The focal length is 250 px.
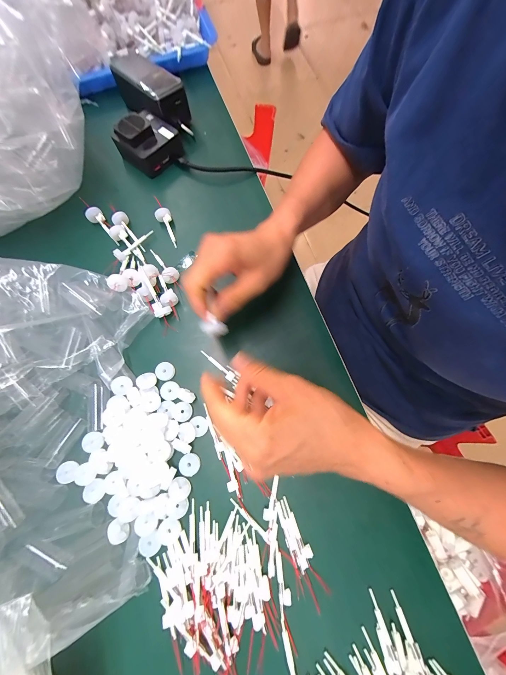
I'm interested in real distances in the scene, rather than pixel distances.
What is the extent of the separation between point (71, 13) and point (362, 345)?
1.747ft

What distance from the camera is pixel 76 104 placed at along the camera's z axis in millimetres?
297

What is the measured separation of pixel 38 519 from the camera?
0.798 feet

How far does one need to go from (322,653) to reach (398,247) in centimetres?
34.7

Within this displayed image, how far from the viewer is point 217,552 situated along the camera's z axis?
0.234 metres

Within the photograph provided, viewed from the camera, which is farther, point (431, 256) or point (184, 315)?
point (184, 315)

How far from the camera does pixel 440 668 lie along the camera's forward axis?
0.212 metres

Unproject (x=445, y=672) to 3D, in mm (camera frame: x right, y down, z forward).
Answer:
(161, 279, 210)

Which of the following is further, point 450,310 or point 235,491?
point 235,491

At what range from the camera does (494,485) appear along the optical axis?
7.50 inches

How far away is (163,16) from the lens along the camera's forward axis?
429mm

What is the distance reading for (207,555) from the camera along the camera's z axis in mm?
234

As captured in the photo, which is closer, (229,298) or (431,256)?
(431,256)

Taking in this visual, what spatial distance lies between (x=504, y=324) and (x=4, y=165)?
49.9 cm

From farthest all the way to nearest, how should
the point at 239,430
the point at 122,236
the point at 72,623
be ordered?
the point at 122,236, the point at 72,623, the point at 239,430

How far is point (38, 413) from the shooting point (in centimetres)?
27.1

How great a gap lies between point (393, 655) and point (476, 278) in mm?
309

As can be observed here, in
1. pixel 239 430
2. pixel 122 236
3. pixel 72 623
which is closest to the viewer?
pixel 239 430

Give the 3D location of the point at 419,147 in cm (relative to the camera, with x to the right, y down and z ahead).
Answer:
(11.5, -13.2, 17.5)

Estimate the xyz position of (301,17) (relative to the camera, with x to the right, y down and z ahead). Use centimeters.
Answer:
(31.1, -204.8, 161.0)

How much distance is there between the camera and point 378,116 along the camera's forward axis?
0.812 feet

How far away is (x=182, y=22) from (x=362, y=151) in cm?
44.4

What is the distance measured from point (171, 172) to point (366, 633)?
0.581m
